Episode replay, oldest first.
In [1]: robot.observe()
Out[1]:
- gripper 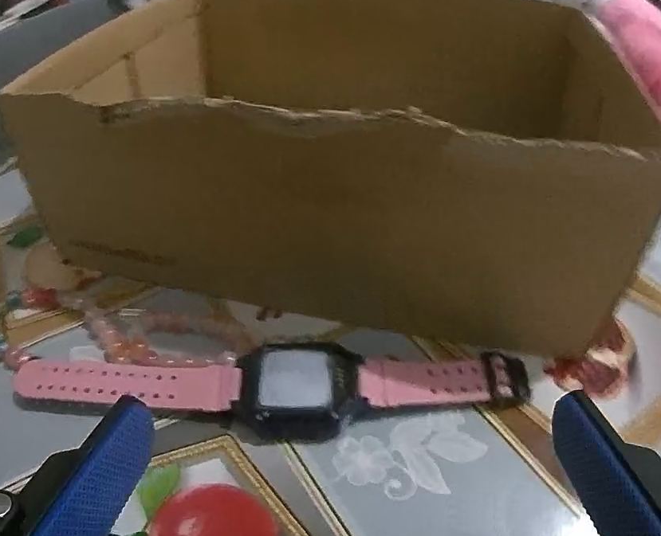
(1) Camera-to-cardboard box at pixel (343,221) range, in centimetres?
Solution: Approx. 19 centimetres.
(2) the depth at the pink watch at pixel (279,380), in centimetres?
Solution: Approx. 20 centimetres.
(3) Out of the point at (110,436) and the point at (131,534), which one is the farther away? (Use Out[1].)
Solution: The point at (131,534).
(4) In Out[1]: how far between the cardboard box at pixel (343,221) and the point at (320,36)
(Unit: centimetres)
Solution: Approx. 25 centimetres.
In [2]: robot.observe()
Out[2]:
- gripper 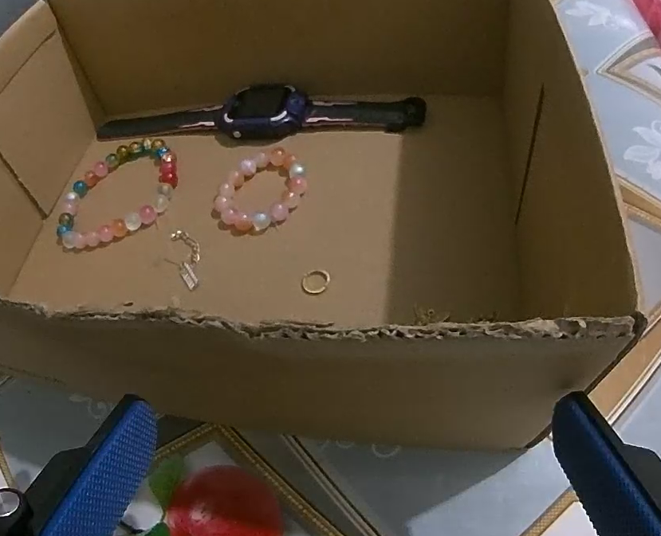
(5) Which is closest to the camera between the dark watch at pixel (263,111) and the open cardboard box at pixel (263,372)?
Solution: The open cardboard box.
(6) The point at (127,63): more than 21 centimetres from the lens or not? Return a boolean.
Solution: True
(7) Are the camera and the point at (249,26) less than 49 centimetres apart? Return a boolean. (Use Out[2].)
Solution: True
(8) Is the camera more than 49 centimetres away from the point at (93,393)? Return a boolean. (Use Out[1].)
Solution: False
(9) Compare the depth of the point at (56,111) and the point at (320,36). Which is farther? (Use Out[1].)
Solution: The point at (320,36).
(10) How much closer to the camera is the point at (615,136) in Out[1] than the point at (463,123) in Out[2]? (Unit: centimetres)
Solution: 7 centimetres.
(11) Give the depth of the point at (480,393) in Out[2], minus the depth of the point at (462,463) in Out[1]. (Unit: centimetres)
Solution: -7 centimetres.
